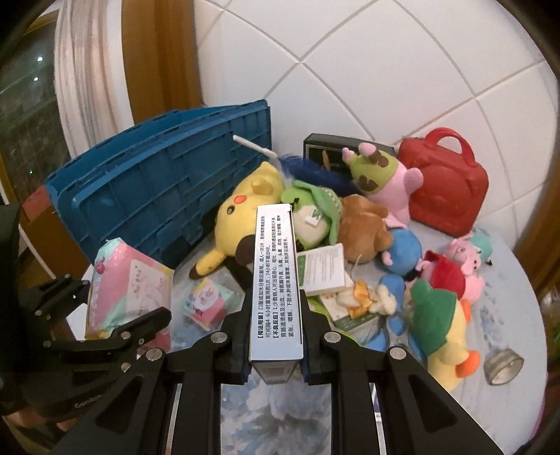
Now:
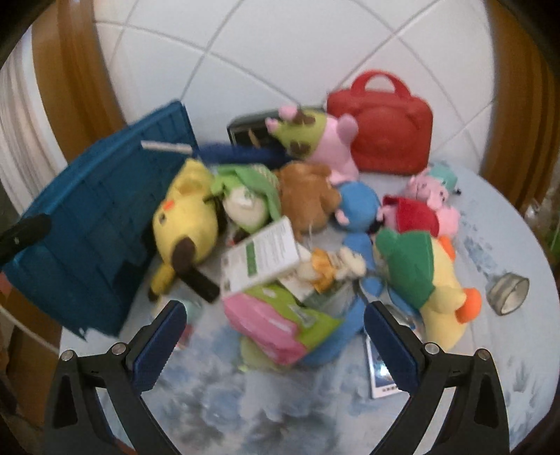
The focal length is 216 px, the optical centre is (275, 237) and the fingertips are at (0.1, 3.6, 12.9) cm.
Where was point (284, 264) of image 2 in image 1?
[329, 285]
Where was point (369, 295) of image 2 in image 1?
[391, 332]
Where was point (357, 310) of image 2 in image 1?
[377, 342]
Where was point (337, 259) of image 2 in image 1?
[374, 294]
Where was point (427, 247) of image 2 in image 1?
[451, 306]
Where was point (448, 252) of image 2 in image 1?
[465, 315]
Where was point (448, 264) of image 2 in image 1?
[462, 325]
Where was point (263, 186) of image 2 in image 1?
[331, 210]
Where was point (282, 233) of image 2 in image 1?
[334, 258]
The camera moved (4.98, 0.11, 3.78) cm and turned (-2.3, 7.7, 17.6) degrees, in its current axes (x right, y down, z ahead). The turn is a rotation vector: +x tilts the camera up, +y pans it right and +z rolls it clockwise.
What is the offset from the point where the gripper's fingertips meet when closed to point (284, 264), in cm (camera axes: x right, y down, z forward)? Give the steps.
Match in image 1: (329, 285)
Lens distortion: too large to triangulate
Estimated depth ≈ 33.5 cm
Right of the camera = (x − centre x) × depth / focal length = (284 − 275) × 33.5 / 216 = 1.4 cm
Down from the camera = (y − centre y) × depth / focal length = (264 − 237) × 33.5 / 216 = 4.2 cm
Offset = (right, down, depth) − fingertips = (1.4, 4.2, 33.5) − (0.1, 3.6, 12.9) = (1.3, 0.6, 20.6) cm
Would the fingertips close on that exact spot? no
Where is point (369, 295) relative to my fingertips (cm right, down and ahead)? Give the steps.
Match in image 1: (391, 332)
Lens distortion: too large to triangulate
Estimated depth ≈ 28.6 cm
Right of the camera ≈ 13.6 cm
Down from the camera ≈ 8.4 cm
Offset = (right, down, depth) − fingertips = (13.6, 8.4, 28.6) − (0.1, 3.6, 12.9) = (13.5, 4.8, 15.7) cm
Would the fingertips close on that exact spot? no
